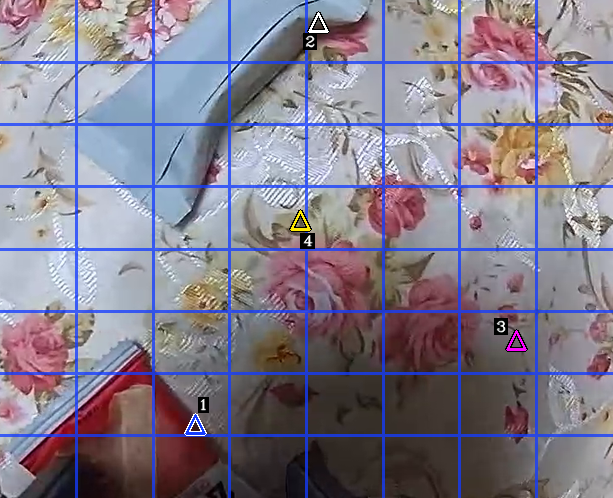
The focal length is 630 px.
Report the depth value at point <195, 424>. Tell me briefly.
6.1 in from the camera.
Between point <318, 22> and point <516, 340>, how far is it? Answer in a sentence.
The distance is about 3.8 in.
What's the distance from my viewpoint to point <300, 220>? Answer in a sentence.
It's roughly 6.5 in from the lens.
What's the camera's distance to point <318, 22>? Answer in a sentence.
It's 6.1 in away.
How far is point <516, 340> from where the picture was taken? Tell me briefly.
Around 6.3 in.
